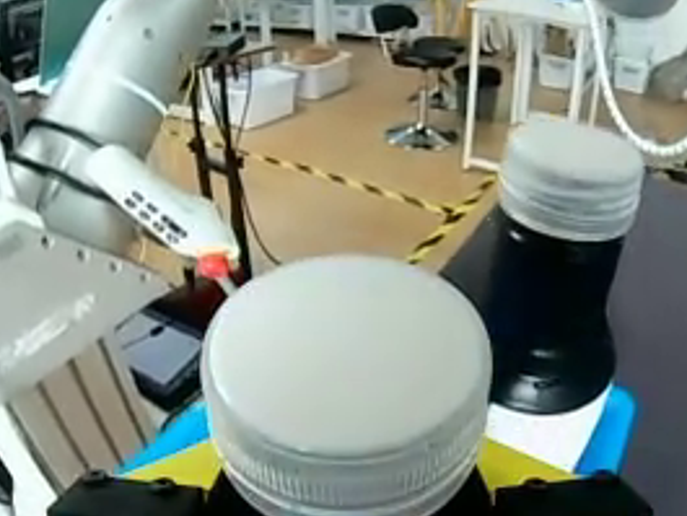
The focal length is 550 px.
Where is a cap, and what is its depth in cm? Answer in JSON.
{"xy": [343, 361], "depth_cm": 7.6}
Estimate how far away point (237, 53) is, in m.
1.186
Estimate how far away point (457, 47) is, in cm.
256.3
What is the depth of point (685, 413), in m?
0.302
